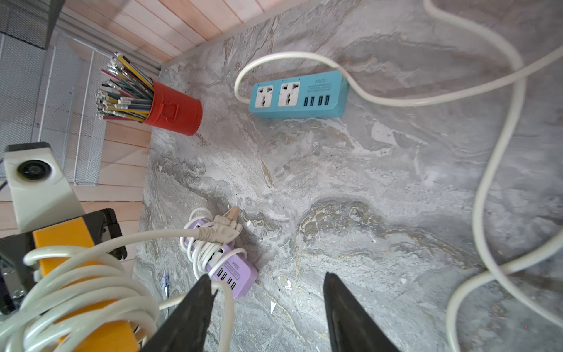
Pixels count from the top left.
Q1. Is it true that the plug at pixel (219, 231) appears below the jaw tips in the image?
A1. Nope

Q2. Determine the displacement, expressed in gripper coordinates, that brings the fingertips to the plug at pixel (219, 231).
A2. 93 mm to the left; 155 mm down; 208 mm forward

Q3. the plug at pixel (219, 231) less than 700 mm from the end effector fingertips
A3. Yep

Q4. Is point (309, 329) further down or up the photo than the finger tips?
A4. Down

